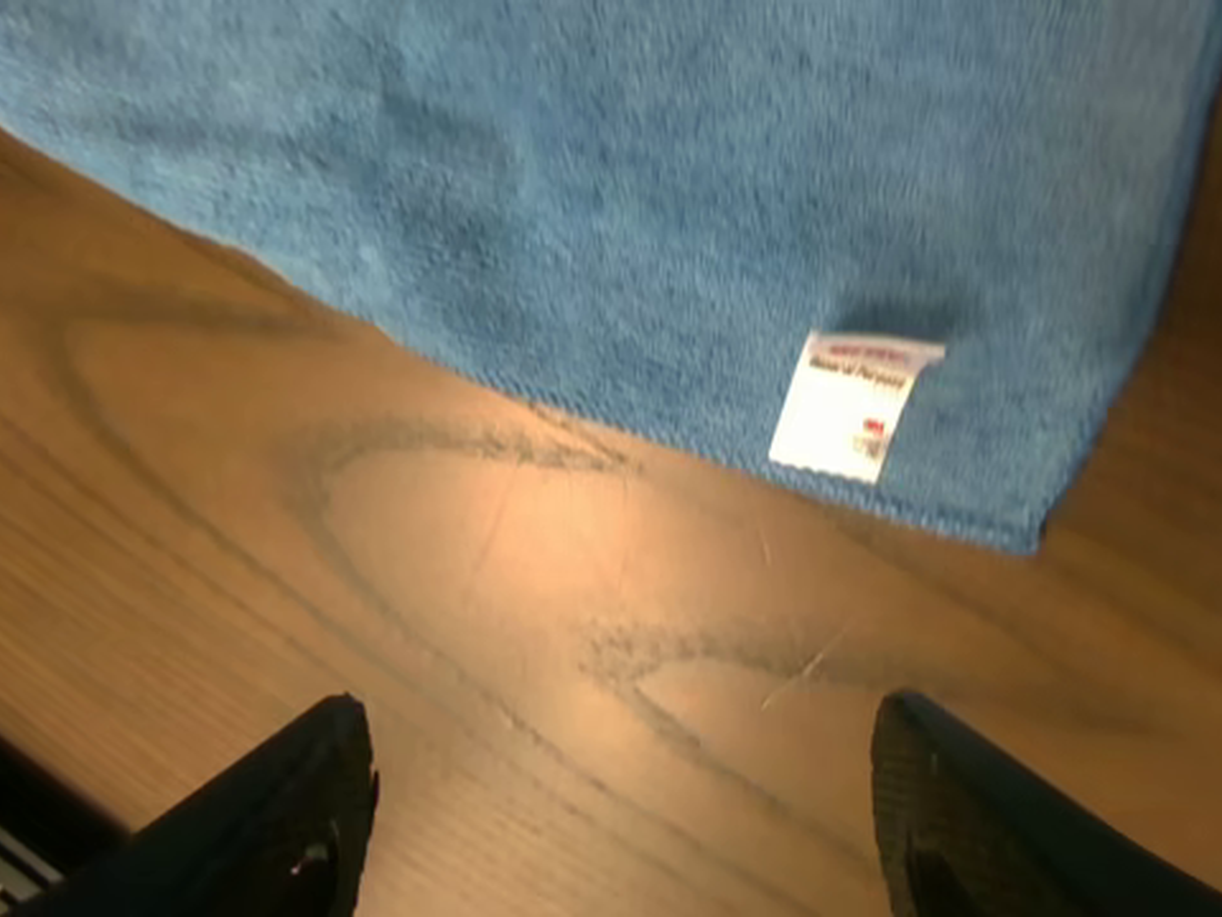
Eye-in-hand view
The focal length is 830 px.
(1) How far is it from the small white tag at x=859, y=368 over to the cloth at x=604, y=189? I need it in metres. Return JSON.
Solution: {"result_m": 0.061}
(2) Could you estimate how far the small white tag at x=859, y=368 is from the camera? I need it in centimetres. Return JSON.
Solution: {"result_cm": 15.5}
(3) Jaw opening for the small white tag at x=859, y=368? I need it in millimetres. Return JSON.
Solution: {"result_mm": 21}
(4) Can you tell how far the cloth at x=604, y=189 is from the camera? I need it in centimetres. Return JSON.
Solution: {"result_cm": 16.4}
